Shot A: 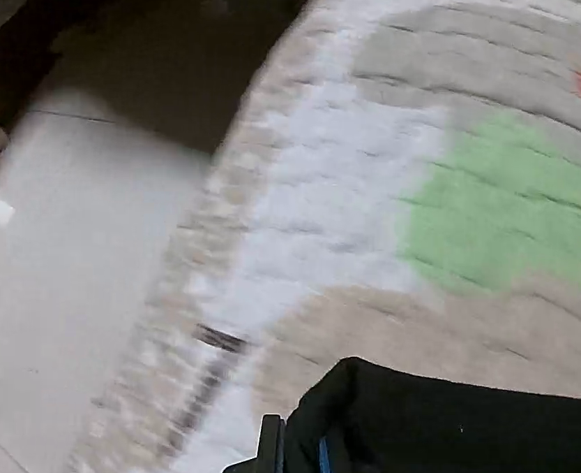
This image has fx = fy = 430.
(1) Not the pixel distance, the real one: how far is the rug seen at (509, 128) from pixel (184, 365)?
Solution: 18.9cm
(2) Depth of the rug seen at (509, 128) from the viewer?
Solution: 18.4cm
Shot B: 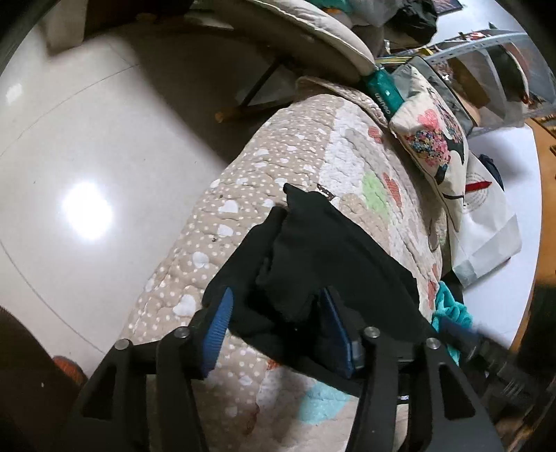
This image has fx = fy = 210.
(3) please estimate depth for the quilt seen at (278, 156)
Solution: 22.8cm
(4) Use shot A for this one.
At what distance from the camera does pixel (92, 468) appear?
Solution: 19.3cm
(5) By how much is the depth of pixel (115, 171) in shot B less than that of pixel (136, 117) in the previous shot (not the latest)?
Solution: 39.8cm
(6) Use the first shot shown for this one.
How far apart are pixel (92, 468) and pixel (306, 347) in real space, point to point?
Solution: 14.6cm
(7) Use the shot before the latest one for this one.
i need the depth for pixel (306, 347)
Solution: 16.3cm
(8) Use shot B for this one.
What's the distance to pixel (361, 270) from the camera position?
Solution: 17.2cm
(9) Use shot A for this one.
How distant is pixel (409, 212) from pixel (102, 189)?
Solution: 66.0cm
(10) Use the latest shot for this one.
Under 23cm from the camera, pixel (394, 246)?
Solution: no
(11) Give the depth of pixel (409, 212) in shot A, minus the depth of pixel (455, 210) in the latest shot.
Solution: -24.6cm
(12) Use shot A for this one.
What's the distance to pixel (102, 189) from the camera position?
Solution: 71.0cm
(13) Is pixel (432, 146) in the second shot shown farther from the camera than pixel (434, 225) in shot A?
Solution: yes
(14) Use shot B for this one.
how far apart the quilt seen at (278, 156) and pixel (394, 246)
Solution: 24.1cm
